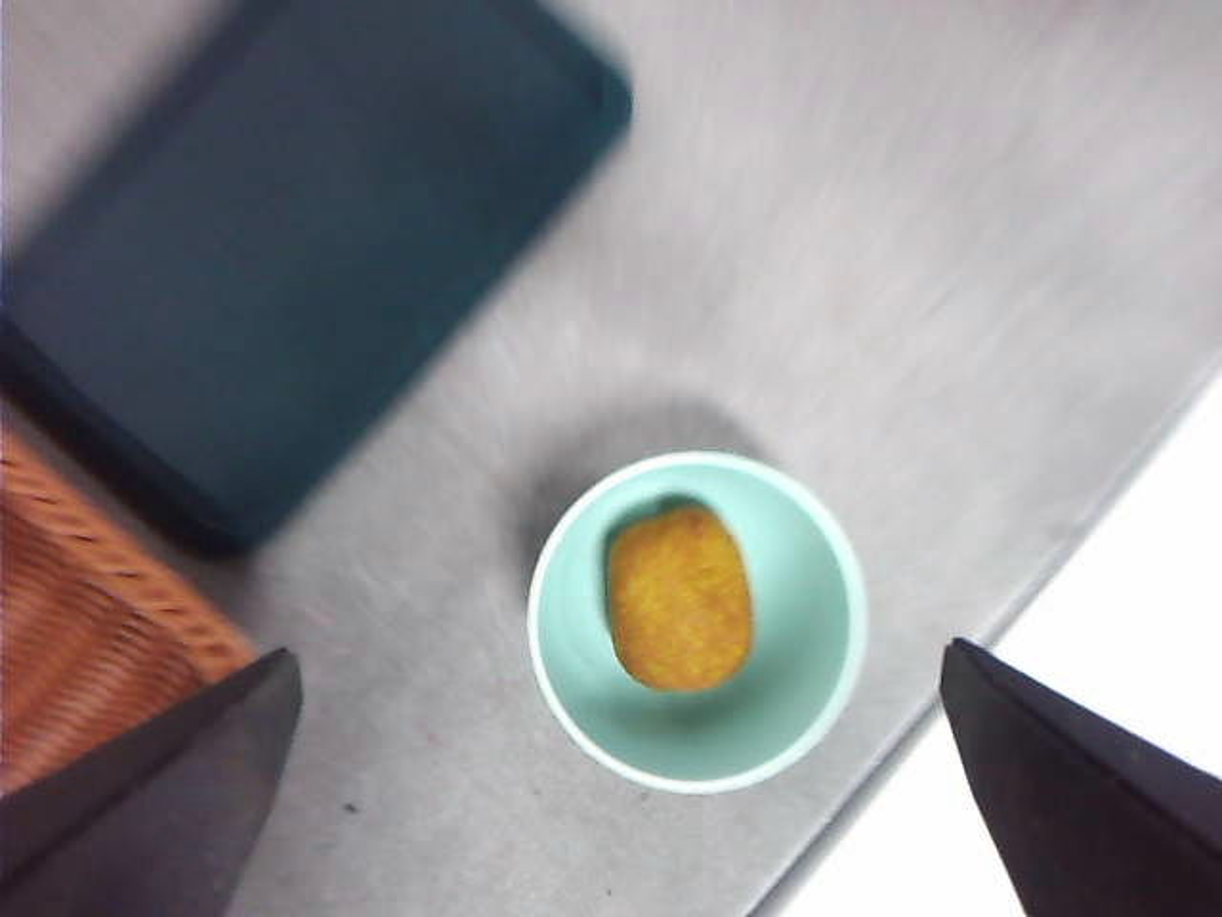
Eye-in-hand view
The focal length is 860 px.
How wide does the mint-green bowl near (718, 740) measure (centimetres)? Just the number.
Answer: 12.2
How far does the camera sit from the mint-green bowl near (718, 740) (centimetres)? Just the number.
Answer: 33.0
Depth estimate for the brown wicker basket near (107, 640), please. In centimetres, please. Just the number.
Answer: 35.6
